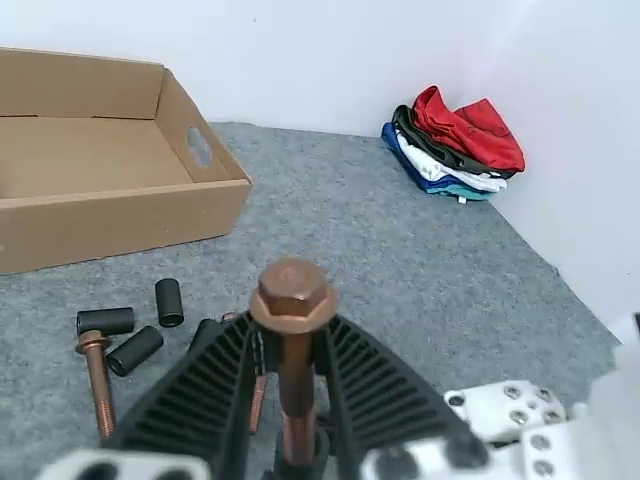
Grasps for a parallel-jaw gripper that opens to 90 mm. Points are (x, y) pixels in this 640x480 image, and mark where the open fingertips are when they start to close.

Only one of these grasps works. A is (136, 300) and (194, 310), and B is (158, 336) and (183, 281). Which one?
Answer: A

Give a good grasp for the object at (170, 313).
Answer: [[139, 305], [191, 305]]

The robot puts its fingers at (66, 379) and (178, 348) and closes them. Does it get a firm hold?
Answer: Yes

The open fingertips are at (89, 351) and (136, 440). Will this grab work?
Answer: No

